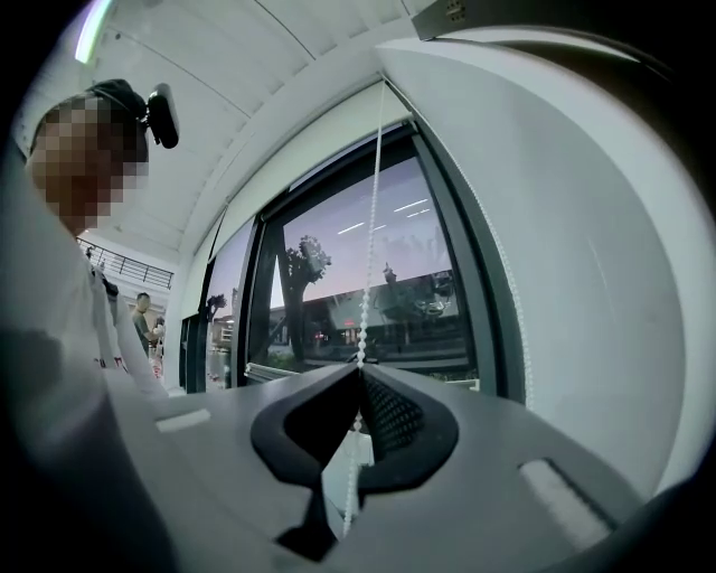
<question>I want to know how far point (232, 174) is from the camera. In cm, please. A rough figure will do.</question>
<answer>Approximately 113 cm</answer>
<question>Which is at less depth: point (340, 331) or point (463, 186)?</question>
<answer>Point (463, 186)</answer>
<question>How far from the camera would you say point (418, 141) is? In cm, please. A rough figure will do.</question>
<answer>Approximately 41 cm</answer>
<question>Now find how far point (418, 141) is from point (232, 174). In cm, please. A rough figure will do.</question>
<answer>Approximately 162 cm</answer>
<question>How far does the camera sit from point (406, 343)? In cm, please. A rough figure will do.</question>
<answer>Approximately 35 cm</answer>
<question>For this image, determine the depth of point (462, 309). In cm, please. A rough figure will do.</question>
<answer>Approximately 30 cm</answer>
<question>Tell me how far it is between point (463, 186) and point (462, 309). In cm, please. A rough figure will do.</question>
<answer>Approximately 26 cm</answer>
